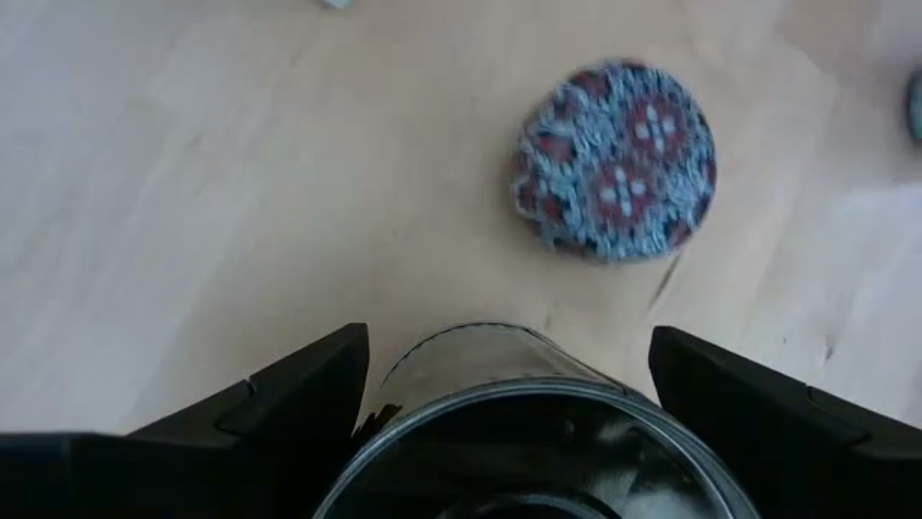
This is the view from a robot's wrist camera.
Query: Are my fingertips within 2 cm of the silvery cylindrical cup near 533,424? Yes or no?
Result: No.
